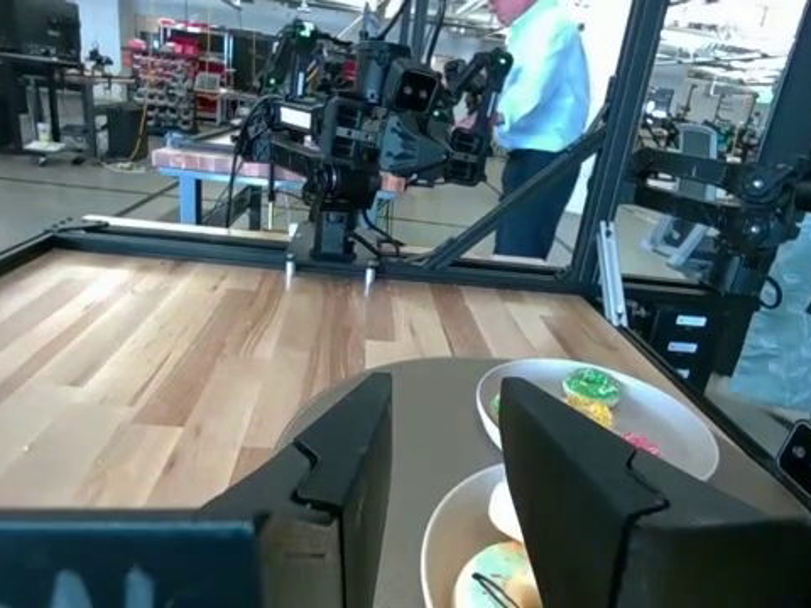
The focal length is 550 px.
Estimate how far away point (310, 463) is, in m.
0.069
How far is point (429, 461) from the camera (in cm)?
38.8
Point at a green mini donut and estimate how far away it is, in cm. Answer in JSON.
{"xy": [590, 382], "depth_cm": 49.3}
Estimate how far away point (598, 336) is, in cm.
64.9
